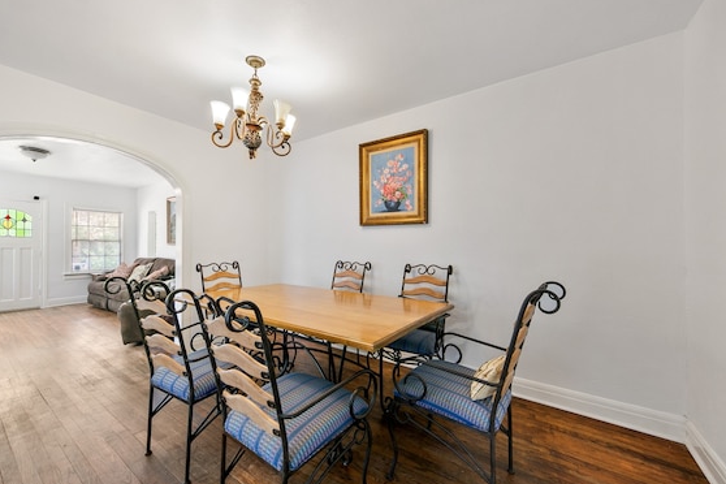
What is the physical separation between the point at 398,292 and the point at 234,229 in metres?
2.15

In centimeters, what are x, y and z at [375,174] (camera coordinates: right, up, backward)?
(11, 70, -307)

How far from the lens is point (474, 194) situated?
2576 mm

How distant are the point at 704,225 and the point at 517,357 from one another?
1330mm

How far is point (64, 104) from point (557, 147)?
3.88m

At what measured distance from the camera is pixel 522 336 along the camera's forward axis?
4.43 ft

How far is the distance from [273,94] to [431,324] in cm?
236

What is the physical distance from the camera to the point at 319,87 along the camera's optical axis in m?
2.43

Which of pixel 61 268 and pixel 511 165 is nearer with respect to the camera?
pixel 511 165

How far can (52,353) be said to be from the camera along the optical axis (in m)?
2.92

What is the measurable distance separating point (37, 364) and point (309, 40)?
385cm

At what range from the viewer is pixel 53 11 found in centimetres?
151

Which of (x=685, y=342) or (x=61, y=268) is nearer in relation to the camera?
(x=685, y=342)

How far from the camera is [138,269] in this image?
5.18 meters

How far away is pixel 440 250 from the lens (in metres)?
2.73

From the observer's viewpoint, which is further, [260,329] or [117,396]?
[117,396]

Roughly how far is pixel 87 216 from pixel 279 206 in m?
4.95

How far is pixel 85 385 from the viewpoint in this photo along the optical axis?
89.3 inches

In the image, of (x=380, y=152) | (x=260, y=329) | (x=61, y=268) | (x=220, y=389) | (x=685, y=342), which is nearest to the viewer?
(x=260, y=329)

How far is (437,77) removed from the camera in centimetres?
235

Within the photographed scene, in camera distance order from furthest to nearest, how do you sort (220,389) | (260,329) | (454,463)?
(454,463)
(220,389)
(260,329)

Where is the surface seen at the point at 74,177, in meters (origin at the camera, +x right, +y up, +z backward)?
(-5.54, 1.23, -5.19)

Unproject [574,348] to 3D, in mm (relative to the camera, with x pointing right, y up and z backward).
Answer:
(1477, -748, -2198)
